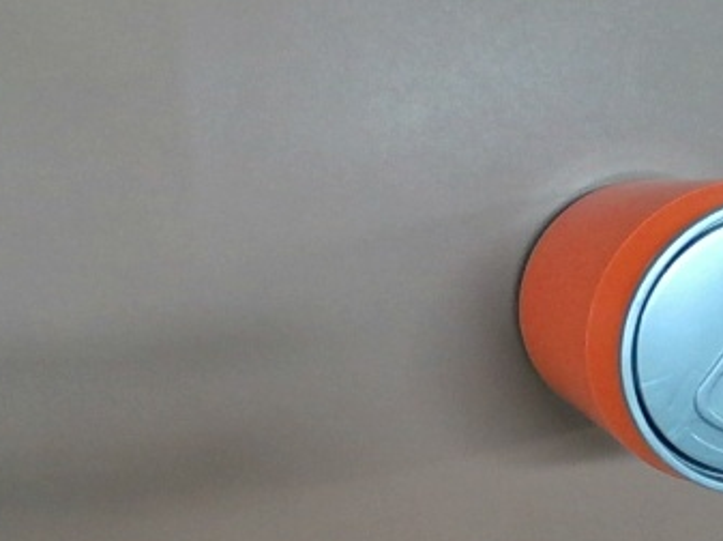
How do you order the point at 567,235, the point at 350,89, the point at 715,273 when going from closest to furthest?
the point at 715,273 → the point at 567,235 → the point at 350,89

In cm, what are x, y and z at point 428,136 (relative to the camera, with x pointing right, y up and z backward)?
(4.8, 9.8, -63.2)

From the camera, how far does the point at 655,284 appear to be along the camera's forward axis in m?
0.44

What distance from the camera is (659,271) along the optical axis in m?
0.45

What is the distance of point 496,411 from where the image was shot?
0.66 m

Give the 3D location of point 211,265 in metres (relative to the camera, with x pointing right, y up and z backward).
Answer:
(-0.116, 0.003, -0.636)

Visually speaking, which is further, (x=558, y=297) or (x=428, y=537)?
(x=428, y=537)

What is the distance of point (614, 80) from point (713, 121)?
80 millimetres

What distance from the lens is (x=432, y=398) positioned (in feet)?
2.14

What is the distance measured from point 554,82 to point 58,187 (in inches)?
14.80

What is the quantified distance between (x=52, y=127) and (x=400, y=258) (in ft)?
0.91

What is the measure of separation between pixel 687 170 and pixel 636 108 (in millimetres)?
61

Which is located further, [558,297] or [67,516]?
[67,516]

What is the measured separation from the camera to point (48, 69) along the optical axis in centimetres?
61.6

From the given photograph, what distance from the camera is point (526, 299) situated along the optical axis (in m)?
0.62

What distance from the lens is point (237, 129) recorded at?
626mm

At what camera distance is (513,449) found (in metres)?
0.66

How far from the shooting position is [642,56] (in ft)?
2.07

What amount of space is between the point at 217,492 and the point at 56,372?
6.31 inches

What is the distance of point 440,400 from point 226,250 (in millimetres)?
204

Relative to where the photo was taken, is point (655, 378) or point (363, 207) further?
point (363, 207)

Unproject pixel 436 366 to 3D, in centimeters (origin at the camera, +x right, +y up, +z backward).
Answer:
(5.8, -7.6, -65.1)

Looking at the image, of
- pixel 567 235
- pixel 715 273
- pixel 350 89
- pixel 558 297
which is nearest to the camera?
pixel 715 273
